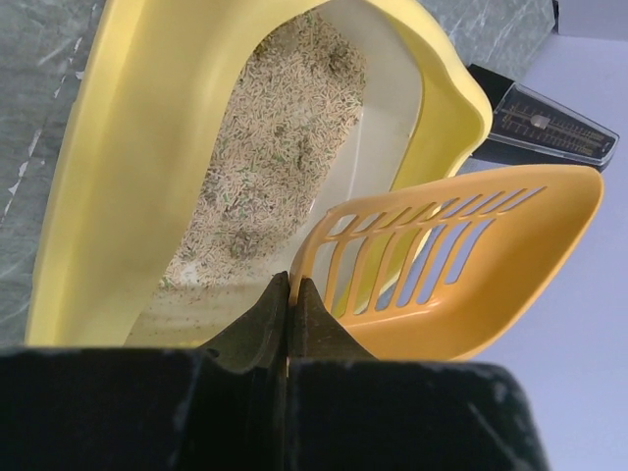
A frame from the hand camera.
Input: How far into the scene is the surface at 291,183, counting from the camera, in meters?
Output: 0.384
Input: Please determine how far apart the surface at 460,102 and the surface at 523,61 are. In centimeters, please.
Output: 47.3
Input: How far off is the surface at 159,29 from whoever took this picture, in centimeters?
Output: 16.6
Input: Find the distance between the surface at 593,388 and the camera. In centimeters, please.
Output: 54.8
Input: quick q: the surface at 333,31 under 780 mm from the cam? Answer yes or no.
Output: yes
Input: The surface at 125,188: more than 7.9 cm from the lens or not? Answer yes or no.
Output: yes
